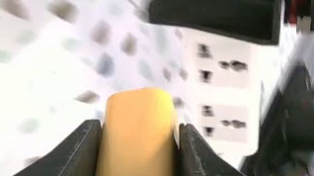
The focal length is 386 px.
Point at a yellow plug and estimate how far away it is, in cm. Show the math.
Position in the image: (139, 165)
Edge pixels: (96, 171), (175, 165)
Span in pixels = √((175 - 96)² + (171 - 165)²) = 79 px
True span ≈ 2.5 cm
Distance from the camera = focal length · true span / span in pixels = 386 · 2.5 / 79 = 12.2 cm
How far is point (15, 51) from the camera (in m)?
0.260
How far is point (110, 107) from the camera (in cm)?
14.2
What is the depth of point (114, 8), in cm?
32.5
